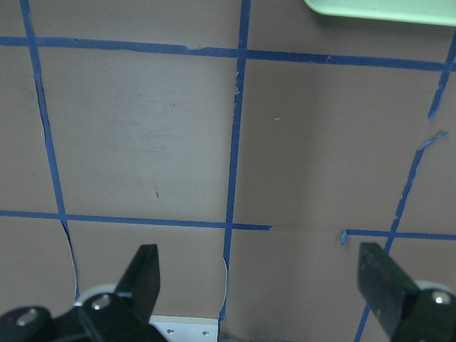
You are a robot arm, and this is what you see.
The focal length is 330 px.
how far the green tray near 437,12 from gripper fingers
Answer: 36.1 centimeters
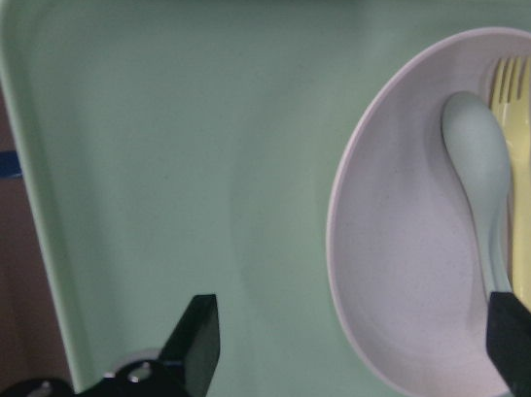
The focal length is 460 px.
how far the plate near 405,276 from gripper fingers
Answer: 9.8 centimeters
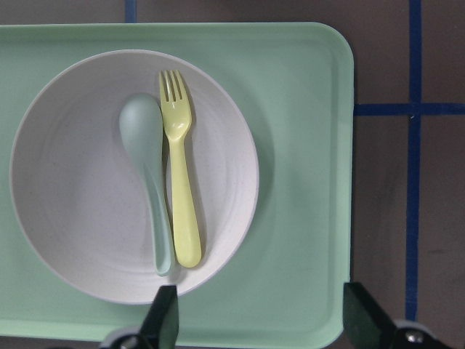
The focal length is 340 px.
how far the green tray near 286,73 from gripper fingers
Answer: 19.2 centimeters
